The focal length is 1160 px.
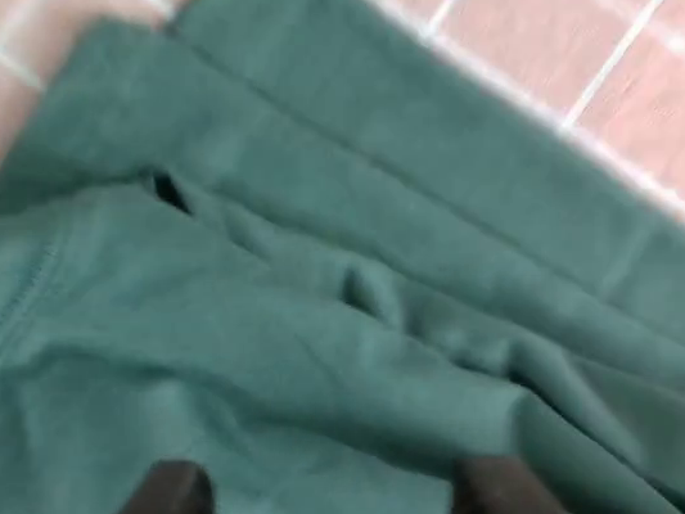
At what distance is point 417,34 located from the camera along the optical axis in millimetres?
354

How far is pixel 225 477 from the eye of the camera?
0.289 meters

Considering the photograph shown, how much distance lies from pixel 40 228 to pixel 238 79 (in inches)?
3.12

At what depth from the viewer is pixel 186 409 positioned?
0.974 ft

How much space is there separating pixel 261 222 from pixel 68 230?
0.190 feet

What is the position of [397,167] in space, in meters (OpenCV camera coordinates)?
(0.016, -0.026, 0.339)

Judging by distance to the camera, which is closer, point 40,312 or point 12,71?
point 40,312

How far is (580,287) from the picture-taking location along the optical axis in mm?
330

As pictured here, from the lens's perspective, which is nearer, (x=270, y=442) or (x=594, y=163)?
(x=270, y=442)

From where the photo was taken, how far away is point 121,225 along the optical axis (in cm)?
30.2

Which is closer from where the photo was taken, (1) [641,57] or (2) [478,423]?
(2) [478,423]

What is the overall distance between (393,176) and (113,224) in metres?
0.085

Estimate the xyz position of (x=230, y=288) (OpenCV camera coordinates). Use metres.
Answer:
(-0.029, 0.008, 0.299)

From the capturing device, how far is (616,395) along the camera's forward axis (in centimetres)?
31.1

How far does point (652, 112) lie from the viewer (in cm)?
35.1

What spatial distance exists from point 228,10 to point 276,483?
14.4 centimetres

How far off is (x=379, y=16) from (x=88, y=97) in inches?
3.56

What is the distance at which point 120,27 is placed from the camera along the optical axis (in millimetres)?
346

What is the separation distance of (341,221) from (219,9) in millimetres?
76

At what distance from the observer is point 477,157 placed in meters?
0.340

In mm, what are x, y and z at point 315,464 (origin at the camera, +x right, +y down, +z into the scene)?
(-7, 52, 290)
